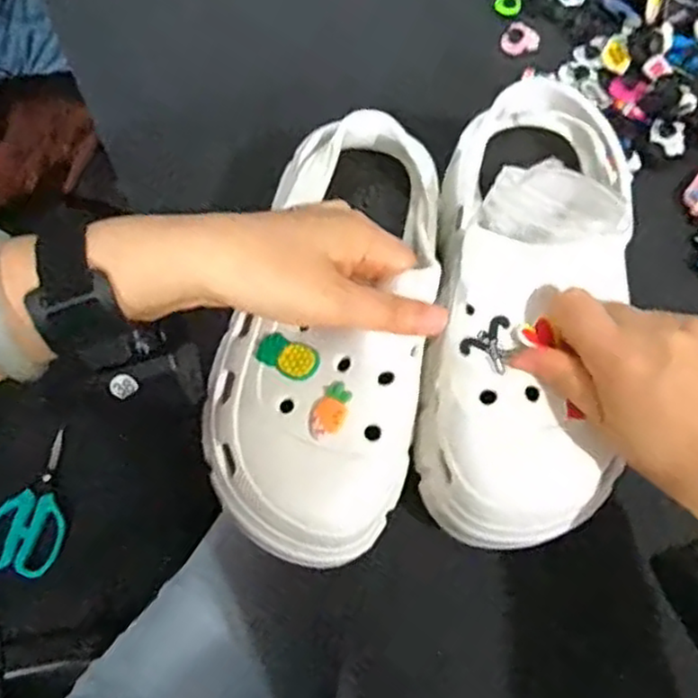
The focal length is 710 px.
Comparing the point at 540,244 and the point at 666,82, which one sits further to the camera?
the point at 666,82

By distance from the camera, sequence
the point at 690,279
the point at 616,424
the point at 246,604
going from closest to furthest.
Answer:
1. the point at 616,424
2. the point at 690,279
3. the point at 246,604

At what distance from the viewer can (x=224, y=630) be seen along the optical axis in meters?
0.552

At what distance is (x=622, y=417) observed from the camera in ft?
1.039

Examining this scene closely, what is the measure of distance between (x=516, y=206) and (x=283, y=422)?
0.155 metres

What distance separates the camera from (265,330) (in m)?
0.375

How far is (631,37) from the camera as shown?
51.6cm

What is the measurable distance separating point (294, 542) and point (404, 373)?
96mm

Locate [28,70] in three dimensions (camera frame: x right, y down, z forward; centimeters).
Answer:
(-41.8, -36.3, 93.0)

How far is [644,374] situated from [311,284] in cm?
15.0

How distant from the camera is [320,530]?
13.23 inches

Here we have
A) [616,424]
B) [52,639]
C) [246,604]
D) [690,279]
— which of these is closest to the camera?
[616,424]

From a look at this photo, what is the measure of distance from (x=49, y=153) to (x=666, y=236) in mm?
748

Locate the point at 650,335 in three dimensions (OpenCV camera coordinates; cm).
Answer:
(13.1, -0.6, 31.1)

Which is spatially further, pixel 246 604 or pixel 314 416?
pixel 246 604

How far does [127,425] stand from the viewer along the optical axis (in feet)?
2.581

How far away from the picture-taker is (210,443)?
0.365 meters

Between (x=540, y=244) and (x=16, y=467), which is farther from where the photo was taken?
(x=16, y=467)

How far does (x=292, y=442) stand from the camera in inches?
13.60

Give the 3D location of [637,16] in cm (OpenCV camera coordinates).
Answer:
(20.9, -24.1, 52.2)

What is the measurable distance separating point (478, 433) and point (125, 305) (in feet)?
0.576

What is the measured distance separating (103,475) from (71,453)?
4.2 centimetres

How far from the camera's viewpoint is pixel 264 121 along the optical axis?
562 mm
